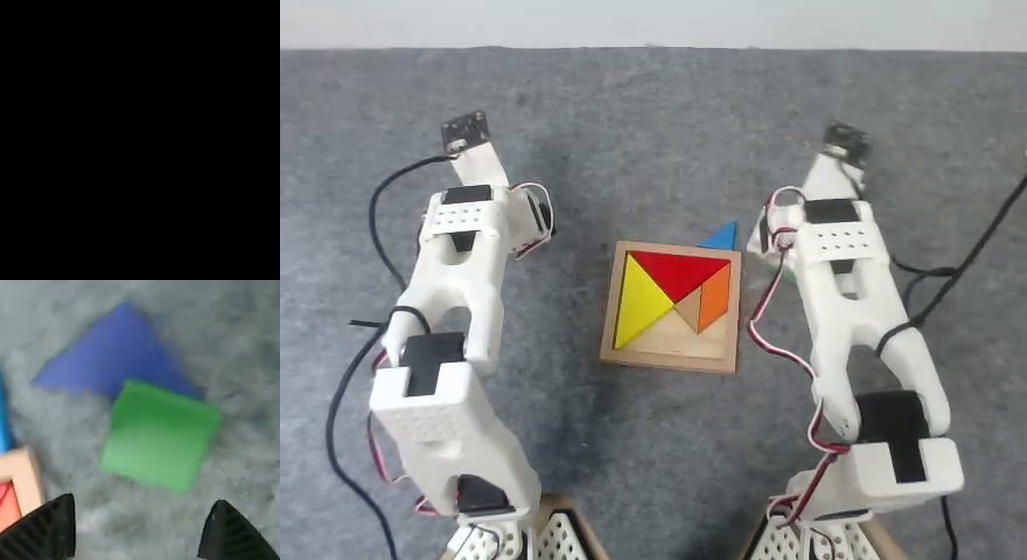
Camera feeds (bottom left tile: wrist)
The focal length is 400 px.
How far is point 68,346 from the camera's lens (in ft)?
0.53

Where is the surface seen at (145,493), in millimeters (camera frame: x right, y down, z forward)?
(2, 30, 165)

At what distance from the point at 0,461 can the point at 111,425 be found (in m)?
0.05

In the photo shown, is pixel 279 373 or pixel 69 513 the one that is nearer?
pixel 69 513

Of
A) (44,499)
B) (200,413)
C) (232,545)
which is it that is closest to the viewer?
(232,545)

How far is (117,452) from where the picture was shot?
0.15 m

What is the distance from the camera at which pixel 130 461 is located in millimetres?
153

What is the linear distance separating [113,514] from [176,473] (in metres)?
0.04

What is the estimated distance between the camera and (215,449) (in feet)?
0.53

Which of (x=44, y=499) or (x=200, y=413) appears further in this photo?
(x=44, y=499)

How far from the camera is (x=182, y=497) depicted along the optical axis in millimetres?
164

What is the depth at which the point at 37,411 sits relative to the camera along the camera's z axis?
0.17m

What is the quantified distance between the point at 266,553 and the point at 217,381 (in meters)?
0.07

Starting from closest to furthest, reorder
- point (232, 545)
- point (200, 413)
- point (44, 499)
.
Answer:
1. point (232, 545)
2. point (200, 413)
3. point (44, 499)

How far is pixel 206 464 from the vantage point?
0.16 m

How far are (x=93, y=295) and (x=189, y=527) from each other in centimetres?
10.0

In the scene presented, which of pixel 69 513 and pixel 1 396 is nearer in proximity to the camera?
pixel 69 513

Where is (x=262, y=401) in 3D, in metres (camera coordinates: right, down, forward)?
(0.046, -0.007, 0.158)

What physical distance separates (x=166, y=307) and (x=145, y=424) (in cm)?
4.6

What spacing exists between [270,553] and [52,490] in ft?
0.32

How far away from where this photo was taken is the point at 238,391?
0.520 feet

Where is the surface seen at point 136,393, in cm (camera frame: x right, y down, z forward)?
(-0.1, -0.9, 14.5)

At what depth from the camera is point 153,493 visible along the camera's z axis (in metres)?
0.17
